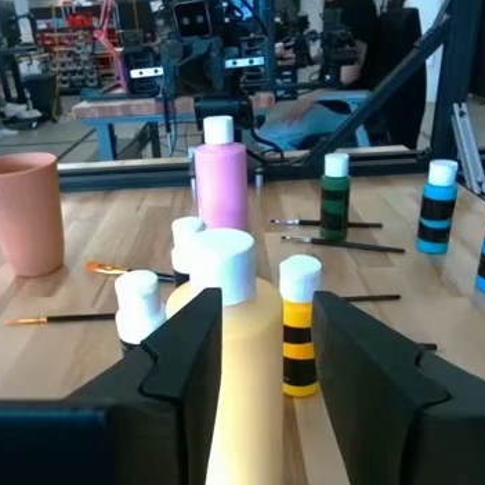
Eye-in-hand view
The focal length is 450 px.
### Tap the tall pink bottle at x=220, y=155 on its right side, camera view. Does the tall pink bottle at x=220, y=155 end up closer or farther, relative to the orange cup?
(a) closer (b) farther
(a)

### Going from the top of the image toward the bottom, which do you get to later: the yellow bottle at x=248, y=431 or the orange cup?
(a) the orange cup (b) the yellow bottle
(b)

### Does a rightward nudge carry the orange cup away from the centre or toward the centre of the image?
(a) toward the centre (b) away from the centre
(a)

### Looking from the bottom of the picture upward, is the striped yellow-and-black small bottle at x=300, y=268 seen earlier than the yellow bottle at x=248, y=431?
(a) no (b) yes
(a)

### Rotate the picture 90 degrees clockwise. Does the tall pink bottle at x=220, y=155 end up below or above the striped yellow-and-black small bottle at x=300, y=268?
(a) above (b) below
(a)

